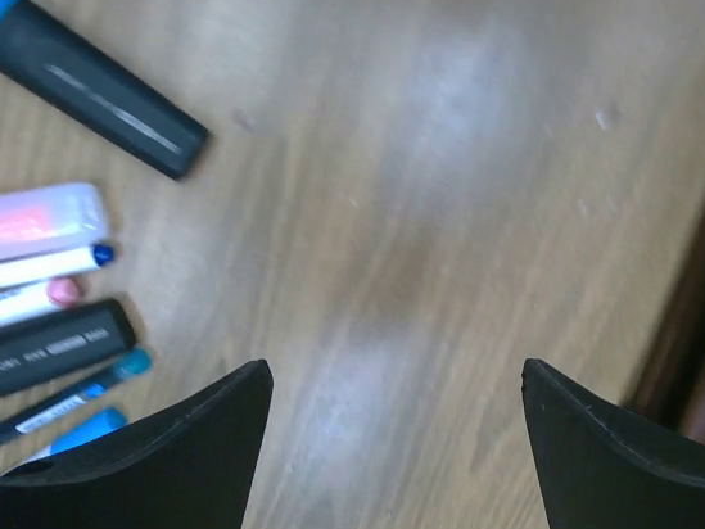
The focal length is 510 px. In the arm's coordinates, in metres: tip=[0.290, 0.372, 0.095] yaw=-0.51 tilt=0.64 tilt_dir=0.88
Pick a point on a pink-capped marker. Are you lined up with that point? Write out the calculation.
Pink-capped marker: pixel (27, 302)
Going straight down, the gripper lands at: (377, 306)
Offset right in the image ≈ -0.139 m
Offset up in the image ≈ 0.009 m
Image right, in the arm's axes = (cos(yaw), sin(yaw)) = (cos(-0.51), sin(-0.51)) = (0.873, -0.488)
Image up, in the arm's axes = (-sin(yaw), cos(yaw)) = (0.488, 0.873)
Move = offset right × image right + offset up × image up = -0.139 × (0.873, -0.488) + 0.009 × (0.488, 0.873) = (-0.117, 0.076) m
Goal = tip + move = (0.290, 0.372) + (-0.117, 0.076) = (0.173, 0.448) m
Length of the move = √((-0.117)² + 0.076²) = 0.140 m
Lined up (within 0.02 m)? 0.140 ≥ 0.02, so no
